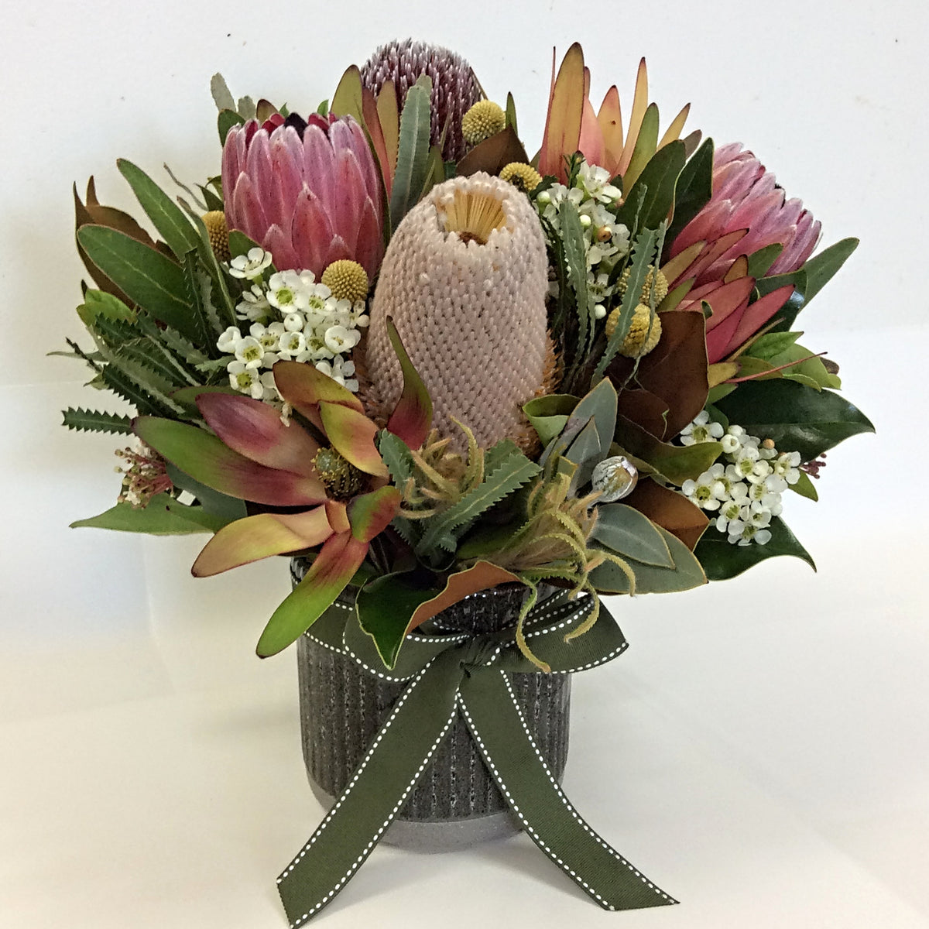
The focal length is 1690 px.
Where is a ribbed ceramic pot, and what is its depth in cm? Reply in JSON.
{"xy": [455, 762], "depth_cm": 83.1}
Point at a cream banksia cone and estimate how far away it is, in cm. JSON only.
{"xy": [466, 310], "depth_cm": 72.2}
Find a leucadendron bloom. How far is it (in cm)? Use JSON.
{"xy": [292, 484], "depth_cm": 73.7}
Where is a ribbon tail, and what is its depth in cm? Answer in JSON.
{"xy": [546, 798], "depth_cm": 83.6}
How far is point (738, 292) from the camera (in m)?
0.769
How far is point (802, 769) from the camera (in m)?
0.941
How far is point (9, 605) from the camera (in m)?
1.066
